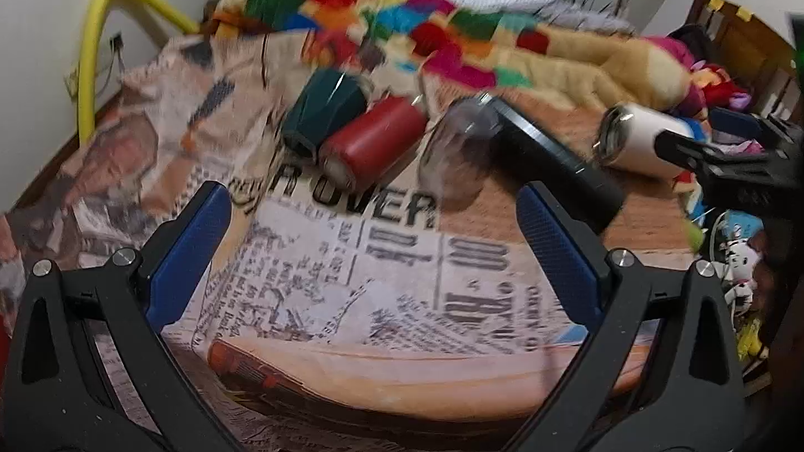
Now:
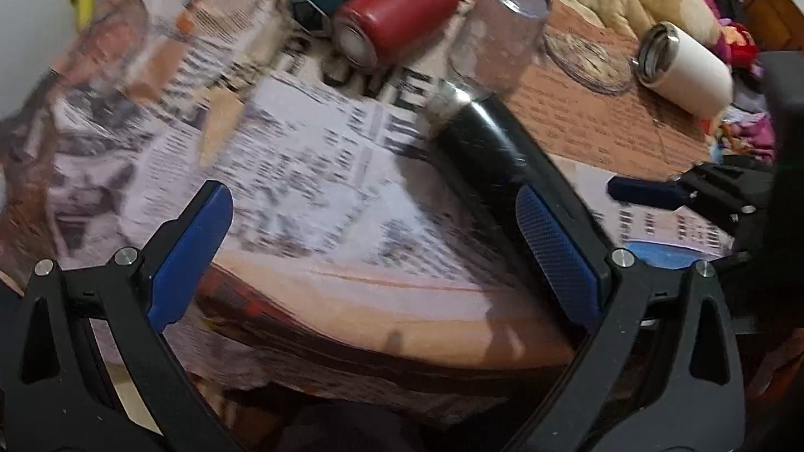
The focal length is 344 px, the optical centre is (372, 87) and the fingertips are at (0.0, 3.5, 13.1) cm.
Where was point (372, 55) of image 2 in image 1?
[353, 181]
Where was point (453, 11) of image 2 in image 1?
[420, 134]
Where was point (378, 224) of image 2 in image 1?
[366, 313]
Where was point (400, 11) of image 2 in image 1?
[373, 143]
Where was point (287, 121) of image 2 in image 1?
[287, 236]
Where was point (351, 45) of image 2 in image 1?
[335, 172]
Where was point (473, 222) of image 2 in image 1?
[446, 306]
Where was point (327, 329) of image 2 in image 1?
[330, 394]
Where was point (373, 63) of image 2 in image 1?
[354, 187]
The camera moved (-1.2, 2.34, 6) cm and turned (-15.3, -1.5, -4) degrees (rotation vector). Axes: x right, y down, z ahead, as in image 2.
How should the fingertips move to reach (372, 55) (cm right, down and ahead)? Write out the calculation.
Same point in image 1: (353, 181)
Lens distortion: too large to triangulate
Depth ≈ 25.0 cm
Right of the camera = (x − centre x) × depth / focal length = (372 − 372) × 25.0 / 344 = 0.0 cm
Down from the camera = (y − centre y) × depth / focal length = (55 − 87) × 25.0 / 344 = -2.3 cm
Offset = (right, down, depth) − fingertips = (0.0, -2.3, 25.0) − (0.0, 3.5, 13.1) = (0.0, -5.8, 11.9) cm
Would the fingertips close on that exact spot? no
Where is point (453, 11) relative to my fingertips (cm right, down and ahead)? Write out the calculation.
Same point in image 1: (420, 134)
Lens distortion: too large to triangulate
Depth ≈ 29.7 cm
Right of the camera ≈ 7.2 cm
Down from the camera ≈ -6.9 cm
Offset = (right, down, depth) − fingertips = (7.2, -6.9, 29.7) − (0.0, 3.5, 13.1) = (7.2, -10.4, 16.6) cm
Would the fingertips close on that exact spot? no
